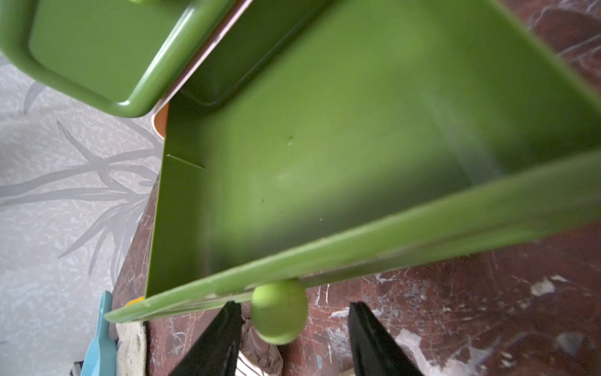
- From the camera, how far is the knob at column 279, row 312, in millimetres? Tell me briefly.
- The knob at column 279, row 312 has a depth from the camera of 80 mm.
